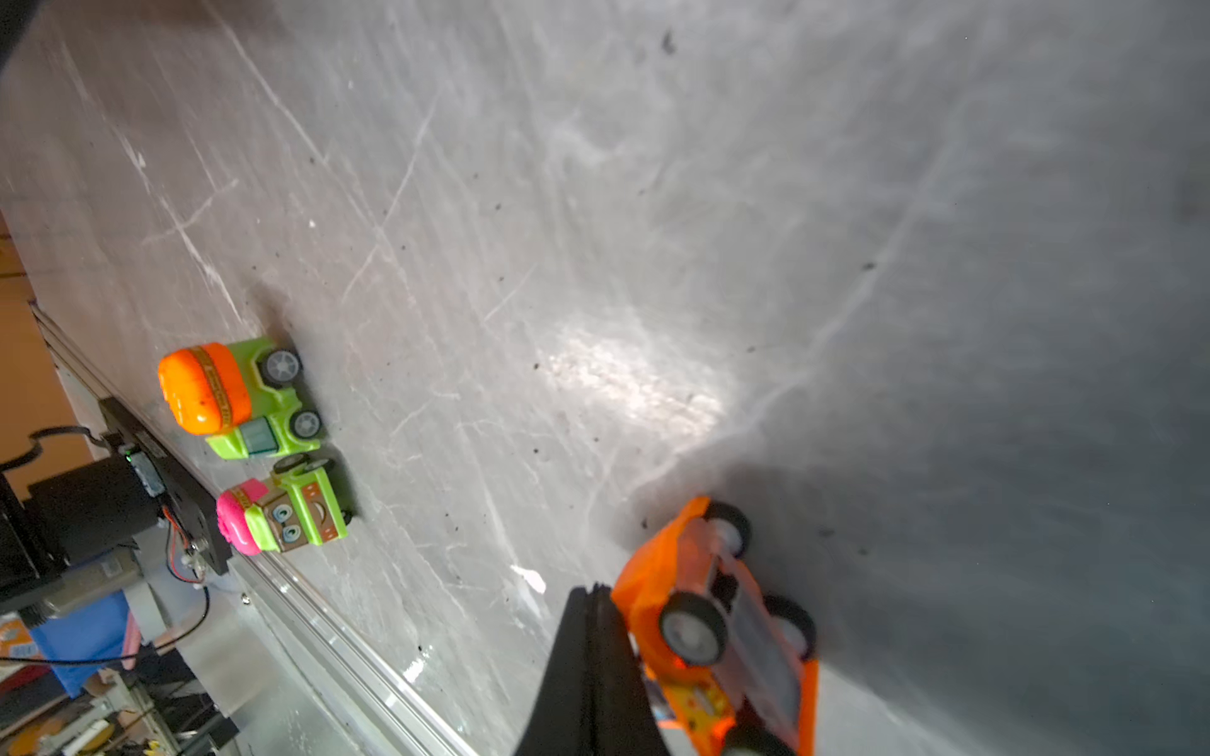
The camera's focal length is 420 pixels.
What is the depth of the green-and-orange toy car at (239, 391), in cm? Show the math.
Real span ≈ 4.0 cm
Endpoints: (234, 342), (247, 457)
Span in the image = √((247 − 234)² + (457 − 342)²) = 116 px
Depth = focal length × real span / span in the image = 420 × 4.0 / 116 = 14.5 cm
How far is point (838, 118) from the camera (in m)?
0.061
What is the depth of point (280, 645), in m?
0.320
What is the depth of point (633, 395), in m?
0.093
